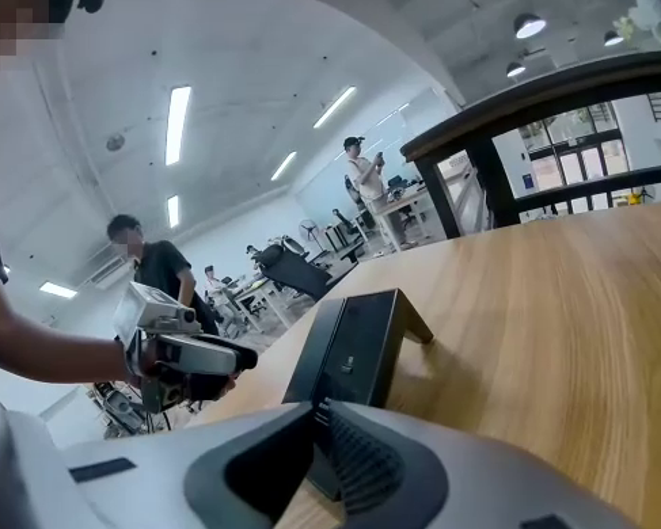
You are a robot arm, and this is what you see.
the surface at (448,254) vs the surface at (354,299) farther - The surface at (448,254).
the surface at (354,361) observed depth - 0.171 meters.
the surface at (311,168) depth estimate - 5.677 meters.
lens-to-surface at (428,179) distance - 0.505 meters.
